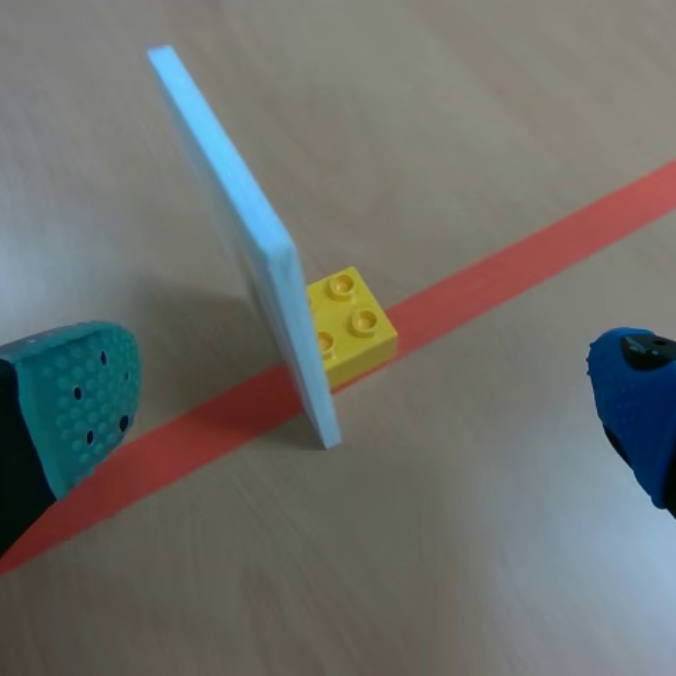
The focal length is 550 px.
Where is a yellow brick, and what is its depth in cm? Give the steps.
Location: (357, 337)
Edge pixels: (325, 277), (368, 371)
Size in the image = sqrt((368 - 325)^2 + (371 - 277)^2) = 103 px
True size: about 3.7 cm
Depth = focal length * true size / size in the image = 550 * 3.7 / 103 = 19.8 cm
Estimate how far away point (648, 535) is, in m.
0.18
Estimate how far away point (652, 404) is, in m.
0.09
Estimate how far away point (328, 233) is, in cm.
23.5
